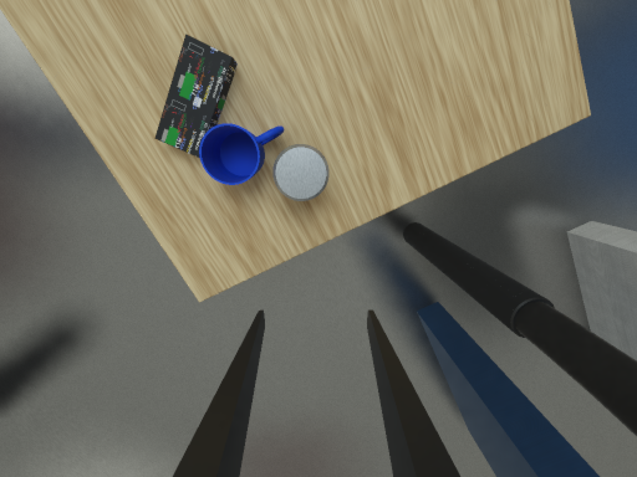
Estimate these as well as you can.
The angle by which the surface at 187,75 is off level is 0 degrees.
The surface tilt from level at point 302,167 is 0 degrees.
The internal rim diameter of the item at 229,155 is 74 millimetres.
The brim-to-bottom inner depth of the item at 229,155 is 86 millimetres.
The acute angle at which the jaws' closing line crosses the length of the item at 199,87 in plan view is 66 degrees.
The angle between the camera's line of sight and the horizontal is 74 degrees.
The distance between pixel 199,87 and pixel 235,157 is 107 millimetres.
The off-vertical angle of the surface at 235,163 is 90 degrees.
